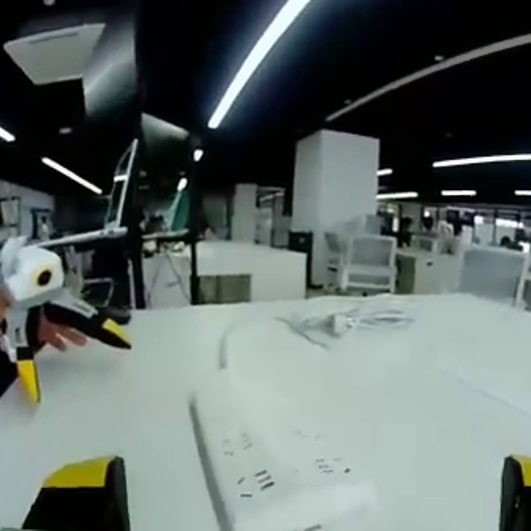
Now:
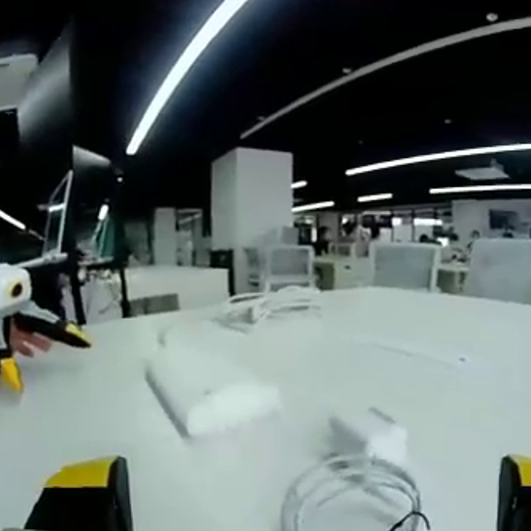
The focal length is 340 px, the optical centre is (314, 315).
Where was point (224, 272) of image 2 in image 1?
[302, 256]
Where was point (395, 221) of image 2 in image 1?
[478, 219]
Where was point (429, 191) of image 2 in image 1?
[514, 192]
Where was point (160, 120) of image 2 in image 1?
[243, 97]
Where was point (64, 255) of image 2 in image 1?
[124, 229]
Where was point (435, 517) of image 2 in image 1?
out of view
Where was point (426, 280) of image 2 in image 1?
[512, 290]
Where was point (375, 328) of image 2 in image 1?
[477, 361]
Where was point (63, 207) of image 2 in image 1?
[125, 179]
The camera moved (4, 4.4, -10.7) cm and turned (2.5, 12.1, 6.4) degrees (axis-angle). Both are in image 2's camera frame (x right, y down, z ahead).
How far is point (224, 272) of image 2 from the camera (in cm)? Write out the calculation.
Match in image 1: (302, 256)
Lens distortion: small
With the camera's turn undone = (302, 256) rotated by (-2.5, -12.1, -6.4) degrees = (223, 275)
Shift in y = 275 - 272 = 3 px, too small to triangulate
Estimated depth ≈ 234.0 cm
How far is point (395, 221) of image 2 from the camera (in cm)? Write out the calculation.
Match in image 1: (478, 219)
Lens distortion: too large to triangulate
Estimated depth ≈ 521.4 cm
